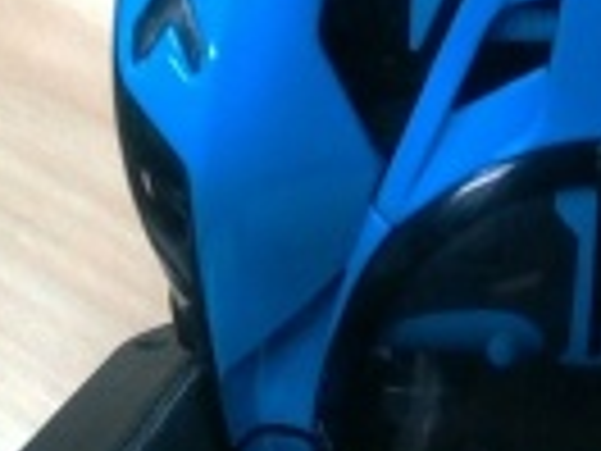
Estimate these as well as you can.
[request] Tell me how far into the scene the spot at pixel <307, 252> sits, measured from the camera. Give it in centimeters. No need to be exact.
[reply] About 7 cm
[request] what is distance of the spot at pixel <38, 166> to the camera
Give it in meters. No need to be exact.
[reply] About 0.23 m
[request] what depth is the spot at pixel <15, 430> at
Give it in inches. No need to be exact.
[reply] About 8 in
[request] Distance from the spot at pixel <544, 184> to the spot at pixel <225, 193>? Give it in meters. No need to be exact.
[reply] About 0.02 m
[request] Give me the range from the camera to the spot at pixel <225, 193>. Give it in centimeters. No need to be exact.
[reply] About 7 cm
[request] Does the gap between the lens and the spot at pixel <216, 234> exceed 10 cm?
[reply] No
